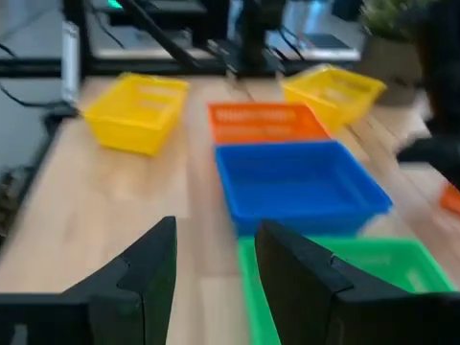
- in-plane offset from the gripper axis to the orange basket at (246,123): 7.2 cm to the right; 3.6 cm down
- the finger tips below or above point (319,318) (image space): above
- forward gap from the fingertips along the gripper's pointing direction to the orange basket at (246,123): 37.2 cm
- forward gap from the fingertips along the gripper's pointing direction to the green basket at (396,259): 12.8 cm
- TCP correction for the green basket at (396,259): 16.5 cm to the right; 10.5 cm down
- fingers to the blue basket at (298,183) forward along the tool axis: 27.4 cm
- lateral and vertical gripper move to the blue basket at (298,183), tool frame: 12.6 cm to the right; 9.4 cm down
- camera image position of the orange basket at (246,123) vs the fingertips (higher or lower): higher
